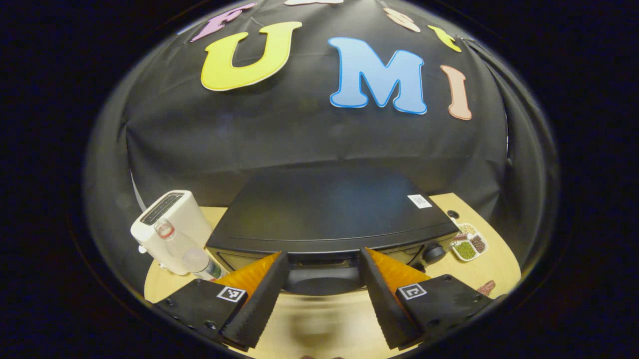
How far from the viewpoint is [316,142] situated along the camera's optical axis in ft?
1.482

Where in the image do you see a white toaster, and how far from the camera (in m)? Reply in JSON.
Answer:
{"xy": [189, 216], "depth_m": 0.303}

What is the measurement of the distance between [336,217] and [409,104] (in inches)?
18.76

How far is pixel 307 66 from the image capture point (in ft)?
1.087

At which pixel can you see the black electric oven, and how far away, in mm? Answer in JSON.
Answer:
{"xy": [329, 214], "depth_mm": 203}

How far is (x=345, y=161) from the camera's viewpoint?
19.18 inches

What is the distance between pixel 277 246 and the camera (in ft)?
0.502

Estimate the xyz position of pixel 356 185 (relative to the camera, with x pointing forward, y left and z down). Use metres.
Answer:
(0.273, -0.063, 0.005)

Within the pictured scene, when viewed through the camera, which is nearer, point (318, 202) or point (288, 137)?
point (318, 202)

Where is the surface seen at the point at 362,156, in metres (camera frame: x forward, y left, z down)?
(0.483, -0.131, -0.096)

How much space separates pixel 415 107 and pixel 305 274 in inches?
22.66

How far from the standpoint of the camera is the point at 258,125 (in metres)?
0.410

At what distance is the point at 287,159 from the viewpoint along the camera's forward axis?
46.9 centimetres

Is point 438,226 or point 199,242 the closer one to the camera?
point 438,226

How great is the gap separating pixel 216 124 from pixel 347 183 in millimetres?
433

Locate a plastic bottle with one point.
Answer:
[192, 254]

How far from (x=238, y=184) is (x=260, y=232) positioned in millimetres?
396

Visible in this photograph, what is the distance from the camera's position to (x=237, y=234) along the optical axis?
16.7 centimetres

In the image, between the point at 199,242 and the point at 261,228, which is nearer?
the point at 261,228

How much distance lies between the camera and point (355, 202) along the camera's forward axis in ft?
0.742
